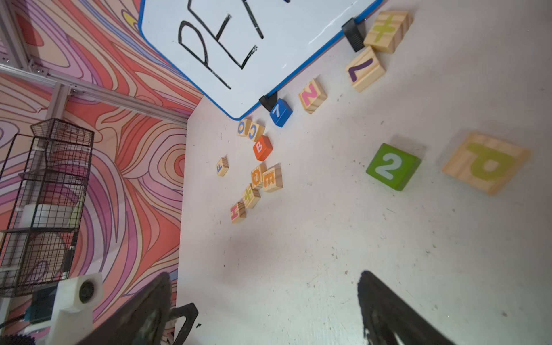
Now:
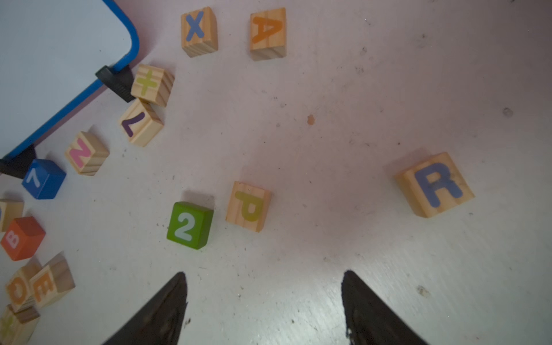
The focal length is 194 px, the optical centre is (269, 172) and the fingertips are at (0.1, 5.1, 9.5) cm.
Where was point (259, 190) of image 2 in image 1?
[510, 146]
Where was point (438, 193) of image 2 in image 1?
out of view
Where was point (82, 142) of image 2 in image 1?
[312, 87]
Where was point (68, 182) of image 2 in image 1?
[293, 117]
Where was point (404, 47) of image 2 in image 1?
out of view
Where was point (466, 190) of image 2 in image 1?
out of view
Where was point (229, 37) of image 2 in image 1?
out of view
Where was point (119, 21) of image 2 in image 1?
out of view
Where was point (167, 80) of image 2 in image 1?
[406, 24]
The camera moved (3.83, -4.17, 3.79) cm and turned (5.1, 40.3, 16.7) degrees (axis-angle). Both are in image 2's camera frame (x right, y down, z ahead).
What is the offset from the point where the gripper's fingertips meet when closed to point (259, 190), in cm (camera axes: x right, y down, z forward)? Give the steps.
Match in image 1: (510, 146)
Lens distortion: small
With the camera's turn undone = (510, 146) rotated by (-5.1, -40.3, -16.7) degrees = (298, 142)
Disparity in y = 142 − 190 = -48 px
Pixels from centre = 142 − 172 = -30 px
Depth = (focal length × move down − pixels from centre × move ahead) / disparity = (194 × (-4.17) − (-30) × 3.79) / (-48) = (-808.98 − (-113.7)) / (-48) = -695.28 / (-48) = 14.5 cm
Right of the camera = (x − centre x) × depth / focal length = (259 − 269) × 14.5 / 194 = -0.7 cm
Down from the camera = (y − centre y) × depth / focal length = (190 − 172) × 14.5 / 194 = 1.3 cm
From the fingertips = (right, down, depth) − fingertips = (-0.7, 1.3, 14.5) − (0.1, 5.1, 9.5) = (-0.8, -3.8, 5.0) cm
Would the fingertips close on that exact spot? no
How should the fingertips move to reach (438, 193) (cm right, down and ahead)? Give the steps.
Match in image 1: out of view, so can't triangulate
Depth by eye ≈ 12.5 cm
Right of the camera = (x − centre x) × depth / focal length = (438 − 269) × 12.5 / 194 = 10.9 cm
Down from the camera = (y − centre y) × depth / focal length = (193 − 172) × 12.5 / 194 = 1.4 cm
From the fingertips = (right, down, depth) − fingertips = (10.9, 1.4, 12.5) − (0.1, 5.1, 9.5) = (10.8, -3.7, 3.0) cm
Would the fingertips close on that exact spot? no
